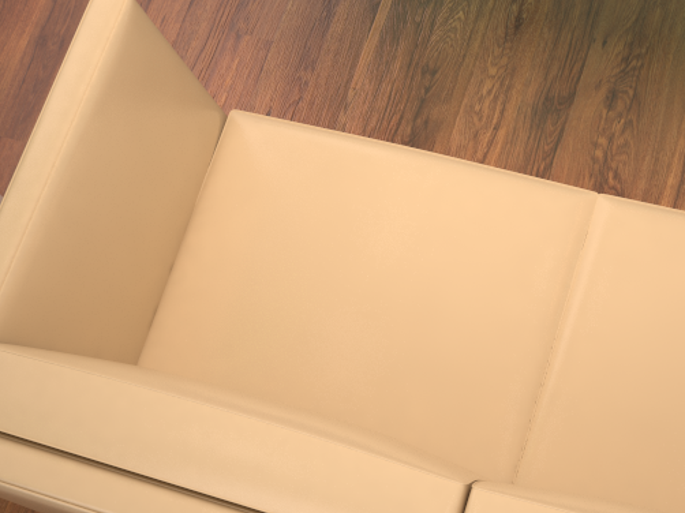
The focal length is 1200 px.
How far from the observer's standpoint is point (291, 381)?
2.22 m

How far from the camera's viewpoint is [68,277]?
2099 millimetres

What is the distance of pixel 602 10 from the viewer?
2.83m

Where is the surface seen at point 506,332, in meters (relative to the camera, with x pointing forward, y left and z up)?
(2.16, -0.30, -0.14)

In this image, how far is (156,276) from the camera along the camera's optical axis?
233cm

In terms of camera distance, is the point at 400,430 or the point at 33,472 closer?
the point at 33,472

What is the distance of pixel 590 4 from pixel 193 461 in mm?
1618

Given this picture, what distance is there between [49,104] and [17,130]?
1.02 metres

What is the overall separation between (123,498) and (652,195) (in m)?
1.41

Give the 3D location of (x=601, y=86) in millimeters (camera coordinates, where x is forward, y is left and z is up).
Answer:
(2764, -596, 390)

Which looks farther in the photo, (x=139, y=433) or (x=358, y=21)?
(x=358, y=21)

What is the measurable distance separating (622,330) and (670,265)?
0.15 meters

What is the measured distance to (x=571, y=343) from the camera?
7.02ft

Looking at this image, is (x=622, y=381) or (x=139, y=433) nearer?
(x=139, y=433)

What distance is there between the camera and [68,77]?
209 cm

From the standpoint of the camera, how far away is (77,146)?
2.07 metres

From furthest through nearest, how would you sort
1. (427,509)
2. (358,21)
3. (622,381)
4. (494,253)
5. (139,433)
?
(358,21) → (494,253) → (622,381) → (139,433) → (427,509)

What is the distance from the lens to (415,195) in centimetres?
229

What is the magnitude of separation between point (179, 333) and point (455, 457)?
23.0 inches

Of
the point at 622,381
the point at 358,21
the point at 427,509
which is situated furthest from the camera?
the point at 358,21

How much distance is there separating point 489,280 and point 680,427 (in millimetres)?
436

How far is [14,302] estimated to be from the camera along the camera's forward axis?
6.54ft

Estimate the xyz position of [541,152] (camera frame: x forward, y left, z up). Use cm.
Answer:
(273, -45, 24)
